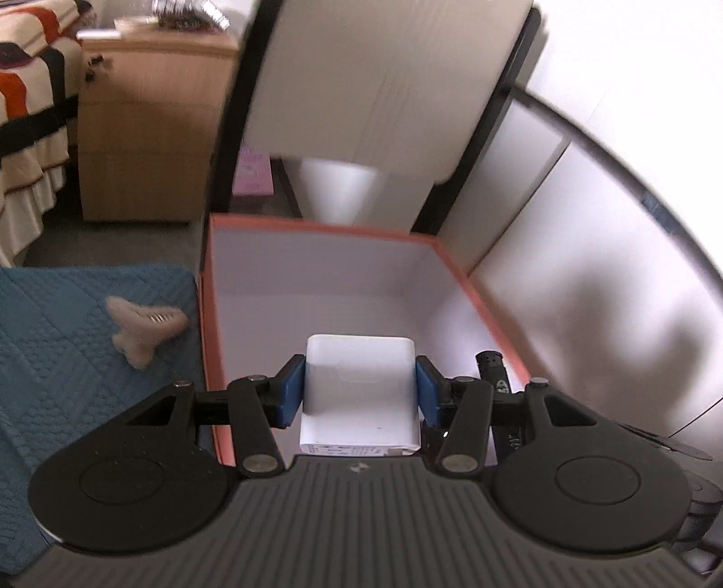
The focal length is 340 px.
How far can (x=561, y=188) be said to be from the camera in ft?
1.125

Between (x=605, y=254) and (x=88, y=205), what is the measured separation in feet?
3.870

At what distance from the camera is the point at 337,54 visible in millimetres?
257

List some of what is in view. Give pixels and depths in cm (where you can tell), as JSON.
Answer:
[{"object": "orange-edged box", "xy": [457, 267]}, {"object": "wooden cabinet", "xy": [149, 126], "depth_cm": 66.6}, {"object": "white block", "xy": [359, 385], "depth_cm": 12.6}, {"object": "beige hair clip", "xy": [143, 328], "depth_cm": 26.1}, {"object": "striped bedspread", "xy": [27, 113]}, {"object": "teal quilted cover", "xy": [68, 325]}]

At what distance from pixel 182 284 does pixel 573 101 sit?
1.817ft

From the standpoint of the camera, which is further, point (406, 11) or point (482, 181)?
point (482, 181)

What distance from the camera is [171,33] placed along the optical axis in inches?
22.27

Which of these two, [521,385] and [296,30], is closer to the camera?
[296,30]

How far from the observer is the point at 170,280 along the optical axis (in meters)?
0.369

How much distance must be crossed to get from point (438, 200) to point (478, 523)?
469 millimetres

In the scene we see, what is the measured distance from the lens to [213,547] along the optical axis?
0.035m

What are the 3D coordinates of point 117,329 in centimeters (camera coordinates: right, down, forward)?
(-26.9, 5.2, 29.6)

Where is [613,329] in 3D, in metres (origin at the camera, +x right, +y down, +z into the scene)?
(0.285, 0.054, 0.297)

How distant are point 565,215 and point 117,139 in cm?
97.2

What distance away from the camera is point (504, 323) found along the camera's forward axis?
43.0 centimetres

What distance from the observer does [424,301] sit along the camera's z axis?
18.57 inches

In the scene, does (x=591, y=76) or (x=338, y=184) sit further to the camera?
(x=338, y=184)

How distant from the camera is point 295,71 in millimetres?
253
